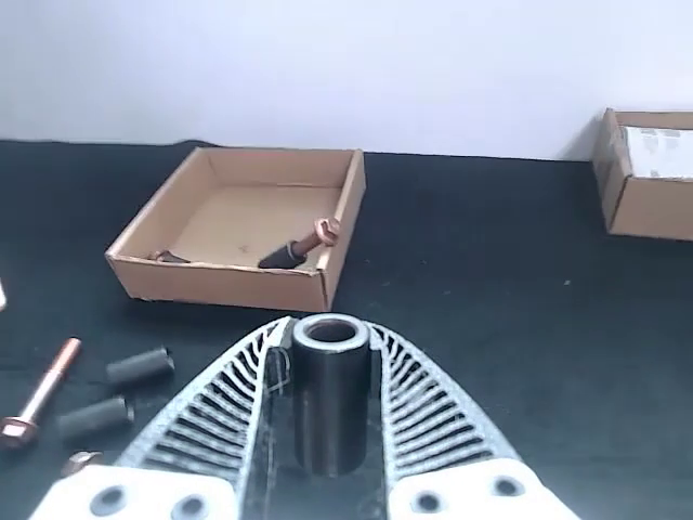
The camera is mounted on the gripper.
Q1. In which direction, leftward or rightward from the camera, would a sideways sweep of the spare bolt at (x=43, y=395) bring it into contact with the dark sleeve at (x=330, y=402)?
A1. rightward

Q2. Measuring x from the photo's centre, increasing to the right, is the spare bolt at (x=43, y=395)'s horizontal error positive or negative?
A2. negative

